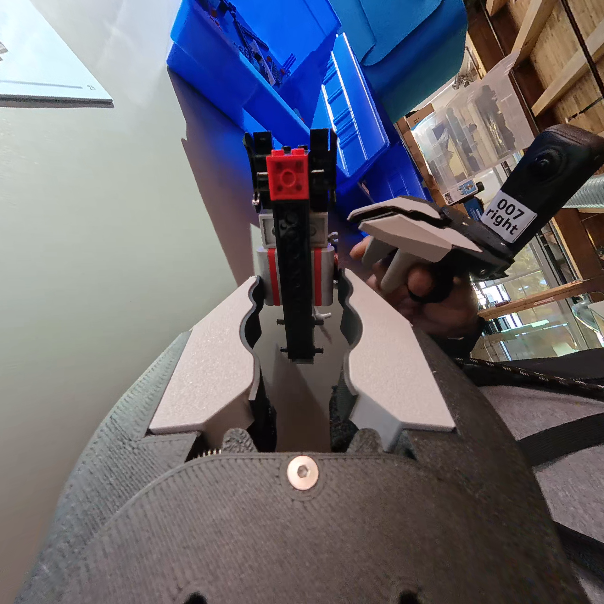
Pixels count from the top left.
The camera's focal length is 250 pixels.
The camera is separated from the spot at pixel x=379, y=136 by 30 centimetres.
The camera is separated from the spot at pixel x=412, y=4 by 41 centimetres.
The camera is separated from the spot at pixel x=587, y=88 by 401 centimetres.
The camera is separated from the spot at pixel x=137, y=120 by 16 centimetres.
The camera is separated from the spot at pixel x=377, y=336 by 9 centimetres.
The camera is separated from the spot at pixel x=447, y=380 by 7 centimetres.
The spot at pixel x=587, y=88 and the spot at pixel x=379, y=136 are 660 centimetres apart.
